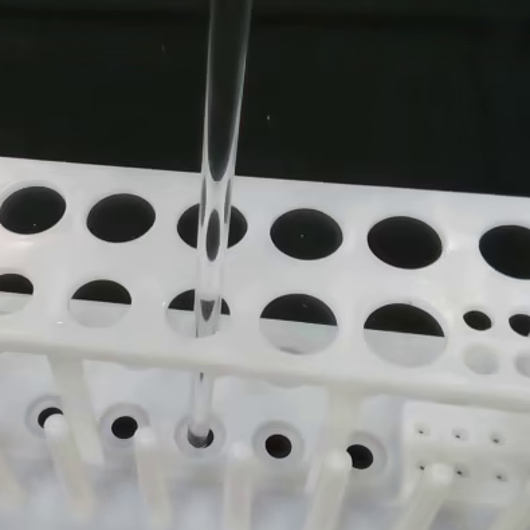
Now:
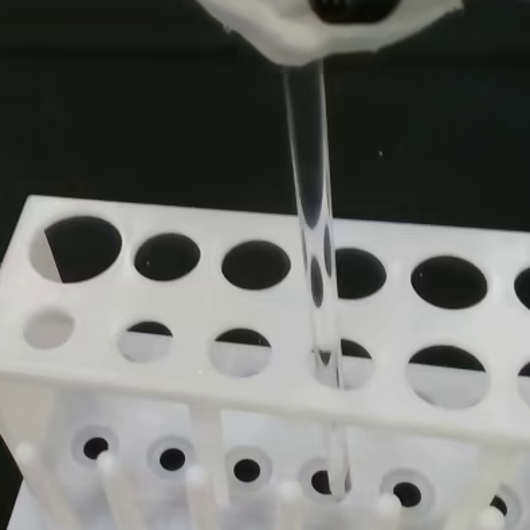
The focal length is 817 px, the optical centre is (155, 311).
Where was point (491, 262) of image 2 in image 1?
[347, 214]
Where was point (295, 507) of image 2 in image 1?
[155, 456]
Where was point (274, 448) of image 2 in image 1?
[151, 405]
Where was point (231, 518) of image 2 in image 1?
[106, 474]
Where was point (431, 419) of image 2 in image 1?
[281, 364]
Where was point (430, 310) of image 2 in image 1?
[286, 261]
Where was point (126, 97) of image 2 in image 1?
[16, 56]
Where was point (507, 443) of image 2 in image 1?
[352, 386]
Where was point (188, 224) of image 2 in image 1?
[56, 178]
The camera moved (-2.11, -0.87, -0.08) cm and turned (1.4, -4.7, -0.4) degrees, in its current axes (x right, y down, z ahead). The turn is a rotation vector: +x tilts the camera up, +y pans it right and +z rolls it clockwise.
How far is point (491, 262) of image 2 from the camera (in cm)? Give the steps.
Match in image 1: (347, 214)
Lens distortion: small
With the camera's turn undone = (347, 214) rotated by (-1.4, 4.7, 0.4) degrees = (419, 234)
Shift in x = 419 − 491 = -72 px
Pixels from centre = 419 − 155 = 264 px
Depth = (focal length × move right − pixels from centre × move ahead) ÷ shift = (817 × (-2.11) − 264 × (-0.08)) ÷ (-72) = (-1723.87 − (-21.12)) ÷ (-72) = -1702.75 ÷ (-72) = 23.6 cm
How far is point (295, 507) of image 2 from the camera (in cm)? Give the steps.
Match in image 1: (155, 456)
Lens distortion: small
With the camera's turn undone = (155, 456) rotated by (-1.4, 4.7, 0.4) degrees = (221, 477)
Shift in x = 221 − 295 = -74 px
Pixels from centre = 221 − 155 = 66 px
Depth = (focal length × move right − pixels from centre × move ahead) ÷ shift = (817 × (-2.11) − 66 × (-0.08)) ÷ (-74) = (-1723.87 − (-5.28)) ÷ (-74) = -1718.59 ÷ (-74) = 23.2 cm
